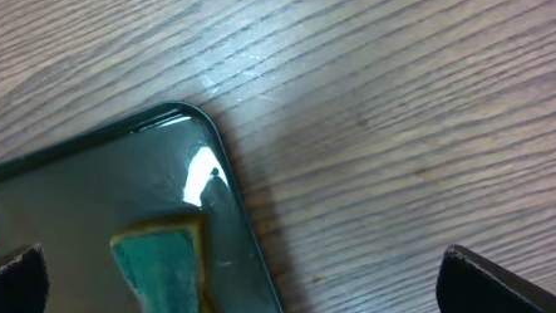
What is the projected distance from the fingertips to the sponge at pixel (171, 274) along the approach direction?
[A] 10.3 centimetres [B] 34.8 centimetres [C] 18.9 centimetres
A
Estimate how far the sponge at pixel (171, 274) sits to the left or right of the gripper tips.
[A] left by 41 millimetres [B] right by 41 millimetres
A
